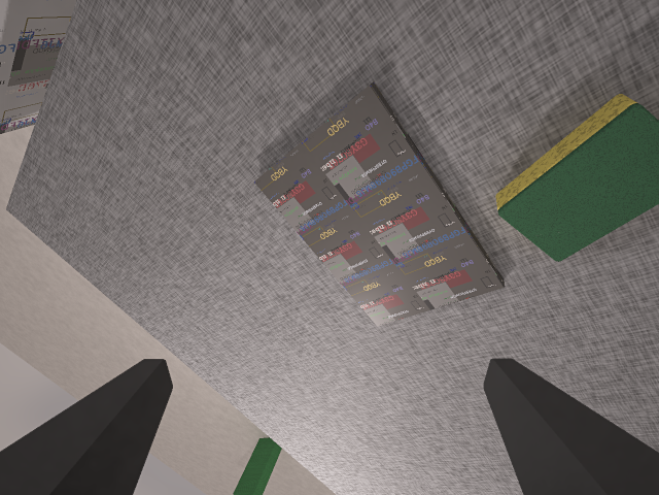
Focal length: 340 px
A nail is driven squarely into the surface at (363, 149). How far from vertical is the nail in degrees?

0 degrees

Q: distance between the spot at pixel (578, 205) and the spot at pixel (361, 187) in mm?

184 millimeters

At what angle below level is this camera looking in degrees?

50 degrees

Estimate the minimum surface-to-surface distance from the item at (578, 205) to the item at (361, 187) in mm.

36 millimeters

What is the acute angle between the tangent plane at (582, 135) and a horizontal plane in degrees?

90 degrees

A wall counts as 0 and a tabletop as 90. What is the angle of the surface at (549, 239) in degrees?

90 degrees

